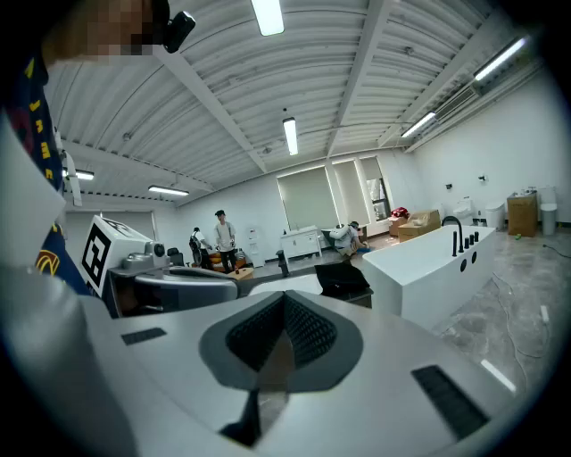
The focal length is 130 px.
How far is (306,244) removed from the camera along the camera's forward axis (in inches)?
142.67

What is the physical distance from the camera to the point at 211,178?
3580mm

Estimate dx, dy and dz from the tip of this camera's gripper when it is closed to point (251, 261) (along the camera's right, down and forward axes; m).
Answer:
(-1.091, 1.126, 4.031)

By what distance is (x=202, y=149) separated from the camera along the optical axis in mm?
2244

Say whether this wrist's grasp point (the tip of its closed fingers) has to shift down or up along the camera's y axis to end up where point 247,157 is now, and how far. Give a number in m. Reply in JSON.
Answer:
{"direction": "up", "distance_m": 1.769}

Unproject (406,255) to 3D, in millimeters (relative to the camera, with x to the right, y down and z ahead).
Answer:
(1126, 285, 984)

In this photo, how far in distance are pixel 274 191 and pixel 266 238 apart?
1490 millimetres

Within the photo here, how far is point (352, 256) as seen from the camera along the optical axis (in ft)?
9.532

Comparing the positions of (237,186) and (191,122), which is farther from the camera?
(237,186)

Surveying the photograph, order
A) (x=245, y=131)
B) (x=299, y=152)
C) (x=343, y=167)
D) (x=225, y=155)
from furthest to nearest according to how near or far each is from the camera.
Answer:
(x=343, y=167)
(x=299, y=152)
(x=225, y=155)
(x=245, y=131)

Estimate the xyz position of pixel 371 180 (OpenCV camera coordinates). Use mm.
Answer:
(2947, -1521, 4013)

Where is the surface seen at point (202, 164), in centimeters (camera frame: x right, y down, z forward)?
(-198.7, -145.8, 277.8)

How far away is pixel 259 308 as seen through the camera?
7.7cm

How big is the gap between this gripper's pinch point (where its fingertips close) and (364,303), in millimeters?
590

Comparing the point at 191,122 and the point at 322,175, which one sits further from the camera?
the point at 322,175

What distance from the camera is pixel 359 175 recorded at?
3.899 meters

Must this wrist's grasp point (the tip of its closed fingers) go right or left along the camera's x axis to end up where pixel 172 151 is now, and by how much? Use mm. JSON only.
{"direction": "left", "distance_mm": 2151}

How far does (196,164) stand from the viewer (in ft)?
8.810

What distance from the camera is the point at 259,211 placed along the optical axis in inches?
162.24

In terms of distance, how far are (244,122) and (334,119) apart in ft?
5.972

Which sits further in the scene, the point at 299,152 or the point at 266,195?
the point at 266,195

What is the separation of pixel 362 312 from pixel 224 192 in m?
4.786

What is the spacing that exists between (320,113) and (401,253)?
8.710 ft

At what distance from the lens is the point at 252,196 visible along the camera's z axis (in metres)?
4.137

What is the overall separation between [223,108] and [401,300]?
2838mm

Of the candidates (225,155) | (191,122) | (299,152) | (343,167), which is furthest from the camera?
(343,167)

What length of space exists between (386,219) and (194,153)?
225.62 inches
